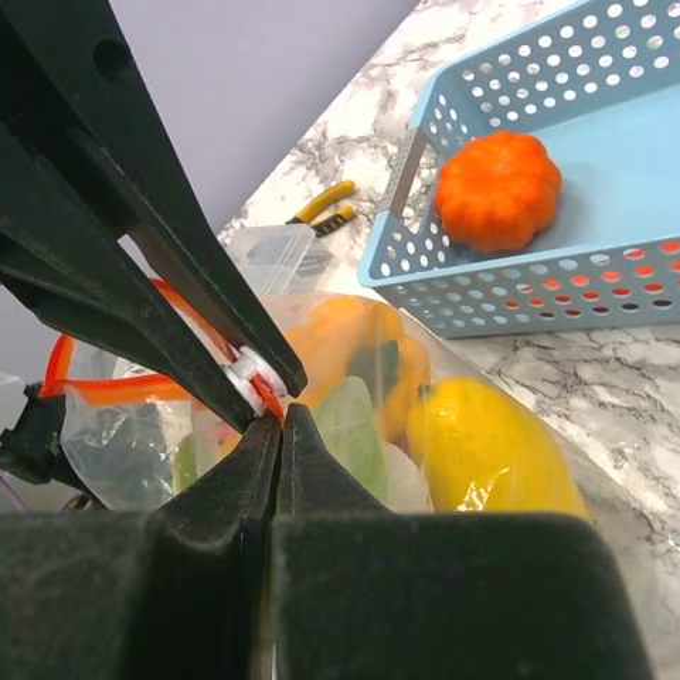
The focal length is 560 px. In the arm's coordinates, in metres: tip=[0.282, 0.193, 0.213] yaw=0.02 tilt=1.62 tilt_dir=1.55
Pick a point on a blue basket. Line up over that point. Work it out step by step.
Blue basket: pixel (638, 91)
Going straight down, the gripper lands at: (287, 416)
Offset right in the picture ≈ 0.164 m
Offset up in the picture ≈ 0.303 m
Picture right, in the arm's axes = (cos(yaw), sin(yaw)) = (cos(0.02), sin(0.02)) = (1.000, 0.020)
Picture up, in the arm's axes = (-sin(yaw), cos(yaw)) = (-0.020, 1.000)
Move = offset right × picture right + offset up × picture up = 0.164 × (1.000, 0.020) + 0.303 × (-0.020, 1.000) = (0.158, 0.306) m
Target = tip + move = (0.282, 0.193) + (0.158, 0.306) = (0.440, 0.499) m
Length of the move = √(0.158² + 0.306²) = 0.344 m
Lined up already (within 0.02 m)? 0.344 ≥ 0.02, so no
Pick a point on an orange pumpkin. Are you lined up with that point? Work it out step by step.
Orange pumpkin: pixel (499, 184)
Going straight down, the gripper lands at: (287, 416)
Offset right in the picture ≈ 0.060 m
Offset up in the picture ≈ 0.233 m
Picture right, in the arm's axes = (cos(yaw), sin(yaw)) = (cos(0.02), sin(0.02)) = (1.000, 0.020)
Picture up, in the arm's axes = (-sin(yaw), cos(yaw)) = (-0.020, 1.000)
Move = offset right × picture right + offset up × picture up = 0.060 × (1.000, 0.020) + 0.233 × (-0.020, 1.000) = (0.055, 0.234) m
Target = tip + move = (0.282, 0.193) + (0.055, 0.234) = (0.337, 0.427) m
Length of the move = √(0.055² + 0.234²) = 0.240 m
Lined up (within 0.02 m)? 0.240 ≥ 0.02, so no
